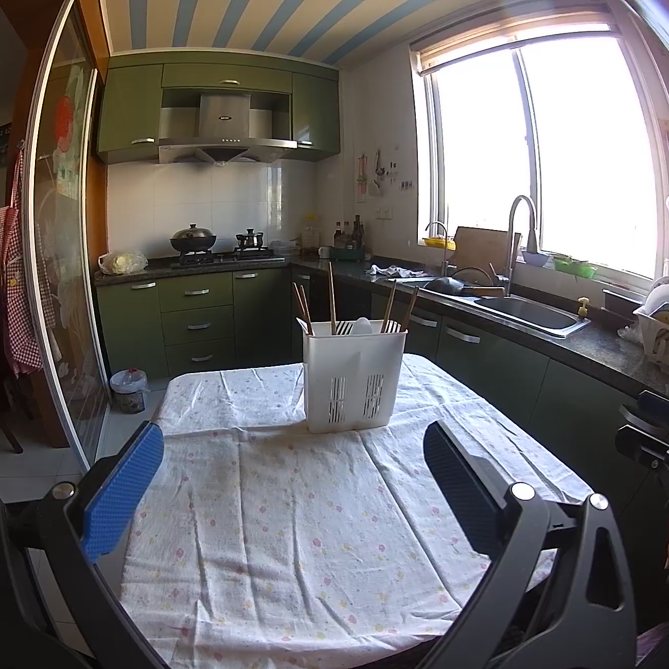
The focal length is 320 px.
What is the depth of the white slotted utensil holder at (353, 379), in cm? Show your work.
Real size: about 13.9 cm
Edge pixels: (304, 376), (400, 368)
Size in the image = sqrt((400 - 304)^2 + (376 - 368)^2) = 96 px
Distance = focal length * real size / size in the image = 320 * 13.9 / 96 = 46.3 cm
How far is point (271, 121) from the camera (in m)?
2.17
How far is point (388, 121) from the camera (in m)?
1.66
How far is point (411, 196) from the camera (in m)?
1.69
